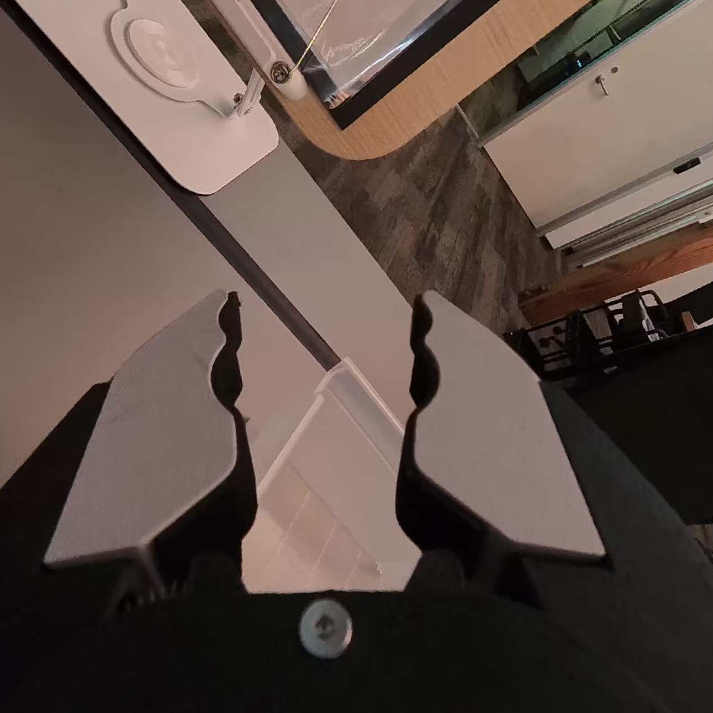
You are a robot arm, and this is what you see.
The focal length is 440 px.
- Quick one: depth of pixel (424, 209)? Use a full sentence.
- As far as I can tell, pixel (424, 209) is 239.3 cm from the camera.
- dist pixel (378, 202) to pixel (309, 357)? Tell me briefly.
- Going straight from pixel (378, 202) to pixel (309, 357) covers 181.4 cm.
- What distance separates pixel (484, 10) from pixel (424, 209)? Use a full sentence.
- A straight line from pixel (484, 10) to pixel (424, 209) would be 226.1 cm long.
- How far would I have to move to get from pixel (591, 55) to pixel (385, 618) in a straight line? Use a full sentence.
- The vector from pixel (591, 55) to pixel (385, 618) has a length of 442.7 cm.
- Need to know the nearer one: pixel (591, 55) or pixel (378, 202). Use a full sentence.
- Of pixel (591, 55) and pixel (378, 202), the lower depth value goes to pixel (378, 202).
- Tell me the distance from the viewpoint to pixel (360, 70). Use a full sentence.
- From where the picture was taken, pixel (360, 70) is about 25.3 cm away.
